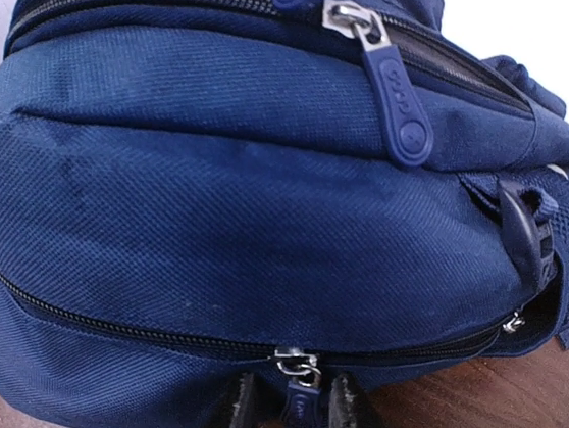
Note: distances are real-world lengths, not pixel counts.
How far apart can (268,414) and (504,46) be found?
1.897 feet

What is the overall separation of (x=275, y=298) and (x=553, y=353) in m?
0.25

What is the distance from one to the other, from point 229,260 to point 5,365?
0.10 m

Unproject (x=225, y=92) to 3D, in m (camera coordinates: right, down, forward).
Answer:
(-0.011, -0.023, 0.064)

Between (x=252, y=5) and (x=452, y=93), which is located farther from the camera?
(x=452, y=93)

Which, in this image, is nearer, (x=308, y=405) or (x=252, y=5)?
(x=252, y=5)

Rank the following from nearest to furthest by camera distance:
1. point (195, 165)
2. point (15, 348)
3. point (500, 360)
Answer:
point (195, 165), point (15, 348), point (500, 360)

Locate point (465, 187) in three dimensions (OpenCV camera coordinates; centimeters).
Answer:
(5.3, -0.7, 9.2)

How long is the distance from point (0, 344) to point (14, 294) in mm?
40

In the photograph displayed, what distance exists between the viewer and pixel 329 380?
0.293ft

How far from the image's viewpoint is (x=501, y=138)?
0.10 meters

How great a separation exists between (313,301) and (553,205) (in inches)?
3.22

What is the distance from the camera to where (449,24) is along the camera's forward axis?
0.47 meters

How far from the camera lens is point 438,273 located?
0.08m

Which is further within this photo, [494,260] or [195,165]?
[494,260]

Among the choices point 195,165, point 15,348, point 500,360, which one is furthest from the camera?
point 500,360

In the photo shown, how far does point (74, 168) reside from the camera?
5.6cm

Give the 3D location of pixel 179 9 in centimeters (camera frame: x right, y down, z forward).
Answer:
(-2.3, -4.5, 6.5)

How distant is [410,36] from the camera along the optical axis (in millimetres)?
82

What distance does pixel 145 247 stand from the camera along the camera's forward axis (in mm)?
63

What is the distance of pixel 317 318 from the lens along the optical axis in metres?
0.08

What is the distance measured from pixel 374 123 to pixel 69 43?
7.3 cm

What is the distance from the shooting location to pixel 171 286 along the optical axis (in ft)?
0.22
